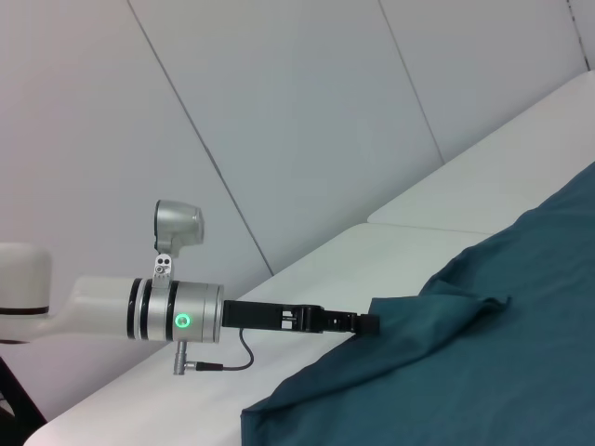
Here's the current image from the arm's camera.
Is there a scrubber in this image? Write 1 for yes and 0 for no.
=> 0
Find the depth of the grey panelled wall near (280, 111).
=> Approx. 92.4 cm.
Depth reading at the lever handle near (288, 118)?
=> Not visible.
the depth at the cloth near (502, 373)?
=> Approx. 43.8 cm.
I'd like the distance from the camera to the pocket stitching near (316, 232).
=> No pocket stitching in this image.
